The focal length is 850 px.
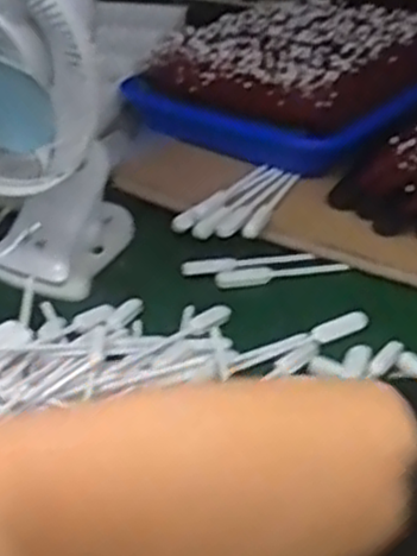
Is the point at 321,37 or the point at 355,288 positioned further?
the point at 321,37

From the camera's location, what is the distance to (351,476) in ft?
0.910

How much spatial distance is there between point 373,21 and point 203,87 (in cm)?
25.4

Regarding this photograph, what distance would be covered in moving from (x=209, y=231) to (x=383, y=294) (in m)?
0.160

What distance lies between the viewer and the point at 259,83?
84.7 centimetres

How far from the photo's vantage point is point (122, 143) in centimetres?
83.1

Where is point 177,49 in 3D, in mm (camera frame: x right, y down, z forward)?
(-33, -240, 899)

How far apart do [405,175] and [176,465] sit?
0.550m

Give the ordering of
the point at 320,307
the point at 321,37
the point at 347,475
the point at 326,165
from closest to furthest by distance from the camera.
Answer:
the point at 347,475 < the point at 320,307 < the point at 326,165 < the point at 321,37

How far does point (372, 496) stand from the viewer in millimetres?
281

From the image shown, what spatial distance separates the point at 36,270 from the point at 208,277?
0.486 ft

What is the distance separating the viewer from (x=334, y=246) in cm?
74.3

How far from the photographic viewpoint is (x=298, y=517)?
275mm

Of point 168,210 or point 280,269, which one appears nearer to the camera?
point 280,269

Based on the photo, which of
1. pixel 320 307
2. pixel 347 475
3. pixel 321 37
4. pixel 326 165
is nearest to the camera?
pixel 347 475

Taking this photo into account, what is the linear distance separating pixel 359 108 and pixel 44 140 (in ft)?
1.094

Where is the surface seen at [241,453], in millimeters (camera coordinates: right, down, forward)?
(10, 55, 268)

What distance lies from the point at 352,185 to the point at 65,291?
0.911 feet

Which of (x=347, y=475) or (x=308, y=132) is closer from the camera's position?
(x=347, y=475)

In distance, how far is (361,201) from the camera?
77.3cm

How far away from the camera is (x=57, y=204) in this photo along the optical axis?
76.2 centimetres

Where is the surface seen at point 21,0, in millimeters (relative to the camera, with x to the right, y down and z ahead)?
(-131, -194, 596)

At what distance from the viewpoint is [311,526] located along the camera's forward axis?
0.279 metres
